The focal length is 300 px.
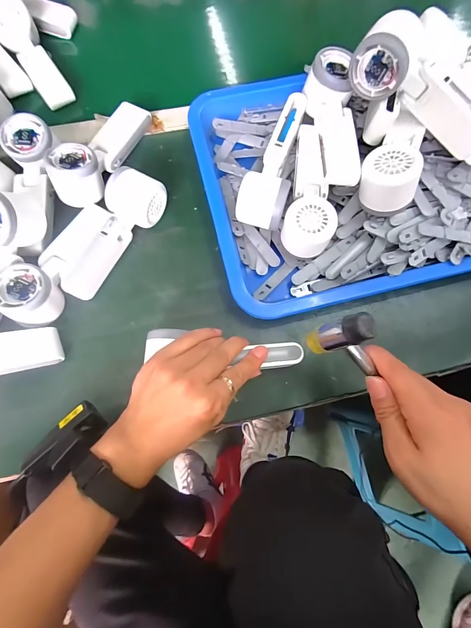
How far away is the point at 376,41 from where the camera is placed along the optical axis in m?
0.300

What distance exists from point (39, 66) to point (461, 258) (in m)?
0.632

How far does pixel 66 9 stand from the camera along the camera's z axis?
1.537 ft

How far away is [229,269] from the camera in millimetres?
346

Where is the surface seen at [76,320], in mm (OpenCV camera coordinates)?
(-195, 9, 372)

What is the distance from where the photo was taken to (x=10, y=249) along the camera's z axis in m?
0.343

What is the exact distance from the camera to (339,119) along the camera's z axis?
35.6 cm

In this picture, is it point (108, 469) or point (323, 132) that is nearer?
point (108, 469)

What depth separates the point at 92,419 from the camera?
28.6 centimetres

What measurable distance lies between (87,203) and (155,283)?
0.434 feet

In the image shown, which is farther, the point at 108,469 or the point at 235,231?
the point at 235,231

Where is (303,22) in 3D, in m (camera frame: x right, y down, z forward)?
(0.322, -1.380, 1.440)

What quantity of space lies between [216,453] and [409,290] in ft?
2.914

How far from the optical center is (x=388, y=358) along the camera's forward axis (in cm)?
25.2

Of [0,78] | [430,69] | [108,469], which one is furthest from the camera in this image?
[0,78]

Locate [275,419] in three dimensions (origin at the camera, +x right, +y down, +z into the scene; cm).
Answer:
(8.0, 21.0, 60.5)

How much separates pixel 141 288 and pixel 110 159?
0.176m

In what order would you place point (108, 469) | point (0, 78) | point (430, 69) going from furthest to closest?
point (0, 78) → point (430, 69) → point (108, 469)

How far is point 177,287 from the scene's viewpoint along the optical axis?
383 millimetres

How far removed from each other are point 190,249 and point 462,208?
0.341 meters

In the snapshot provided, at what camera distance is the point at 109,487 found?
24.9 cm

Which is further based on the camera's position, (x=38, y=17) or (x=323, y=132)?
(x=38, y=17)

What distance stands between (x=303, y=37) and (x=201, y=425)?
1931mm
